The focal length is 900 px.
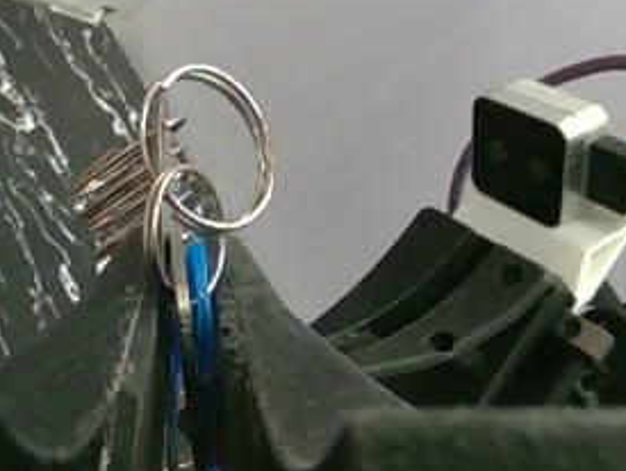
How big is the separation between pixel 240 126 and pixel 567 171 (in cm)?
63.2

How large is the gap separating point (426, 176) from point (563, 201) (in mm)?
538

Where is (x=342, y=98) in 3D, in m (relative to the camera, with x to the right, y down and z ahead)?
(0.028, -0.135, 0.879)

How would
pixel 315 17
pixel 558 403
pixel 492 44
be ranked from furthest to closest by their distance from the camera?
pixel 315 17 > pixel 492 44 > pixel 558 403

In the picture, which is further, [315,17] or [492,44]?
[315,17]

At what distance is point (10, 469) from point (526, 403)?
280mm

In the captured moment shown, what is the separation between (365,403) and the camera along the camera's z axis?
0.262 feet

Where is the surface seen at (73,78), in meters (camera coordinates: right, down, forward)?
(-0.214, -0.140, 0.773)

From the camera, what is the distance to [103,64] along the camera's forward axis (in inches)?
33.25

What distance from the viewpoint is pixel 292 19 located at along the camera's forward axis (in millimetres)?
897

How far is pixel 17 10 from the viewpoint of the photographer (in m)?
0.758

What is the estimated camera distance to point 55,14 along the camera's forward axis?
2.685 feet

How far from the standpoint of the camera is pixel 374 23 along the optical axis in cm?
86.7

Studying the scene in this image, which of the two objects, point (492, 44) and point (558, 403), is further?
point (492, 44)

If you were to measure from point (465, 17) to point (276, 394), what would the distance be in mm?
797

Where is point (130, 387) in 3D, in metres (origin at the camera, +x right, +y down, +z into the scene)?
(-0.017, 0.014, 0.083)

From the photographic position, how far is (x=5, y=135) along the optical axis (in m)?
0.627

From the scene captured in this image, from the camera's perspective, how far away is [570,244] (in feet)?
1.033

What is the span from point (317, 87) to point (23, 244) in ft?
1.316

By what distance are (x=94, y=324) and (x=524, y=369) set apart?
229 mm

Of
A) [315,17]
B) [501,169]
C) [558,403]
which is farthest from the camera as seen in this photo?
[315,17]

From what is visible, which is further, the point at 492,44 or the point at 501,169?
the point at 492,44

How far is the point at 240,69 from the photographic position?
91.8cm
